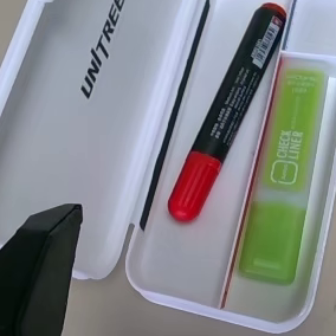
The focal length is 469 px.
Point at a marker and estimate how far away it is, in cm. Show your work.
Position in the image: (226, 104)
Endpoints: (177, 220), (277, 5)
Size in pixels = √((277 − 177)² + (220 − 5)²) = 237 px
Physical size ≈ 12.6 cm
Depth = focal length × physical size ÷ size in pixels = 469 × 12.6 ÷ 237 = 24.9 cm
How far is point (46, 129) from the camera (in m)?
0.183
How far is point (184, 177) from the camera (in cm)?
22.8
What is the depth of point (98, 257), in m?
0.213
